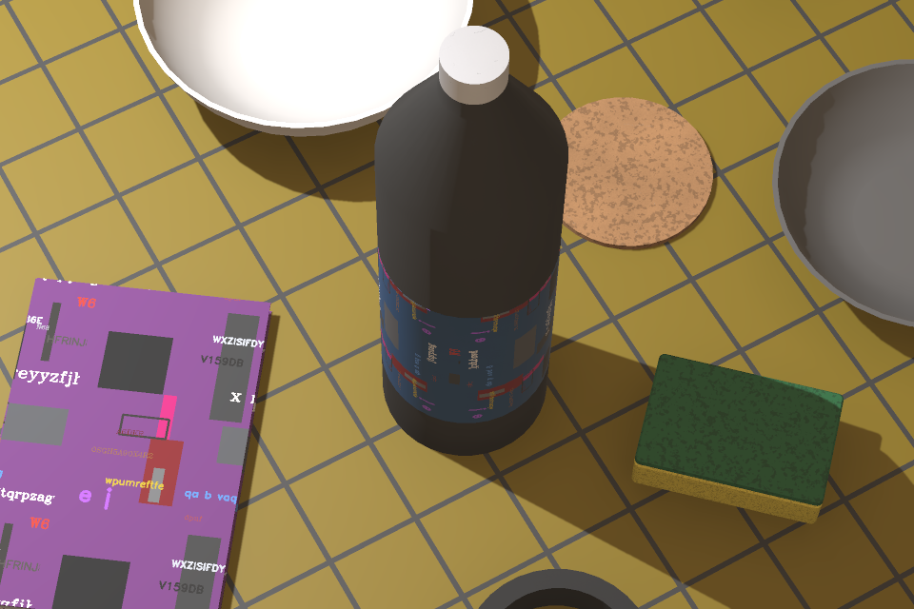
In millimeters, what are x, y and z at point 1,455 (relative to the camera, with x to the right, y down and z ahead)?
(-237, 79, 1285)

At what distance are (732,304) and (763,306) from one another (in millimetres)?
17

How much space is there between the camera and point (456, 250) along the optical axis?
1.11m

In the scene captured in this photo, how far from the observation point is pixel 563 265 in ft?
4.44

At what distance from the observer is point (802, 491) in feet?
4.13

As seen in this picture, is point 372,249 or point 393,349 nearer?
point 393,349

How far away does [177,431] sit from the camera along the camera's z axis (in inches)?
50.89

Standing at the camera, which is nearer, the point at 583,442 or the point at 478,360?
the point at 478,360

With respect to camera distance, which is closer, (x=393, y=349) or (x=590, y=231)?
(x=393, y=349)

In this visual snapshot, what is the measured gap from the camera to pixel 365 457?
4.260 feet

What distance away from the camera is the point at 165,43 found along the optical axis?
1.37 meters

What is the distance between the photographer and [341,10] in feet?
4.69

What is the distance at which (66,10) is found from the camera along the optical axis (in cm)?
143.1

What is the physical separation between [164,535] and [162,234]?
185mm

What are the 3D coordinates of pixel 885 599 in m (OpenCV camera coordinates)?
(0.220, 0.151, 1.263)

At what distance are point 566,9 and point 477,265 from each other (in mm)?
357

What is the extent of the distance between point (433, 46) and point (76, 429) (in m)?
0.30

